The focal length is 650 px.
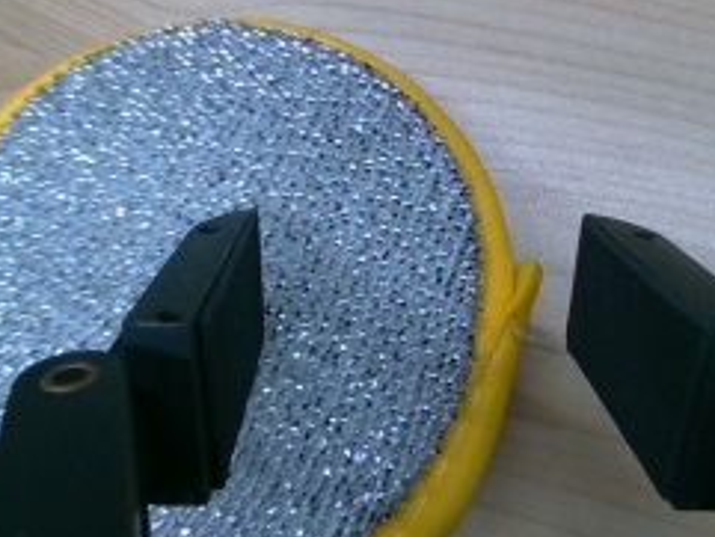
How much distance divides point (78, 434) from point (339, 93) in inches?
3.00

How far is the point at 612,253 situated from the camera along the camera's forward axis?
0.09 metres

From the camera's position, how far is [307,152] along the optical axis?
0.11 m

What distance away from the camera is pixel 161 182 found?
0.12 metres

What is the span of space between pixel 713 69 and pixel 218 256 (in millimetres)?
116

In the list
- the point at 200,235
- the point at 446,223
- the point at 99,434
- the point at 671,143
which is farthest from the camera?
the point at 671,143

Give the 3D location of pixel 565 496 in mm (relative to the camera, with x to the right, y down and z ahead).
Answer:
(39, 43, 124)

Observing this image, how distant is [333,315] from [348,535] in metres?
0.04

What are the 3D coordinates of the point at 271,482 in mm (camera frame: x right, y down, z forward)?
(-14, 35, 106)

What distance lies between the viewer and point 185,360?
69 millimetres

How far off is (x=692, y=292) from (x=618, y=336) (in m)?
0.01

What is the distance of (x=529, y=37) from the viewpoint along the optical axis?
0.468 feet

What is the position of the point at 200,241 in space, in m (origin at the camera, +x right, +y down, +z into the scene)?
(-0.021, -0.004, 0.087)

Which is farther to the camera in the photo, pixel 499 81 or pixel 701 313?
pixel 499 81

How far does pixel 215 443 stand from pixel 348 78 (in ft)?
0.23

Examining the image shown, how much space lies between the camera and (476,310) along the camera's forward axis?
4.27 inches

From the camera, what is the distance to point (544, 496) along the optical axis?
0.12 meters

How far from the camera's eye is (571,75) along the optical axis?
140 mm

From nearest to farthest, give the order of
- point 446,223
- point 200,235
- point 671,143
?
1. point 200,235
2. point 446,223
3. point 671,143

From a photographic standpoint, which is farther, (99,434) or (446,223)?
(446,223)

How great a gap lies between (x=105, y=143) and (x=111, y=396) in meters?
0.07

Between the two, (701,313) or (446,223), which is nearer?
(701,313)

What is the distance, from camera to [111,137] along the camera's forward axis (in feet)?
0.39
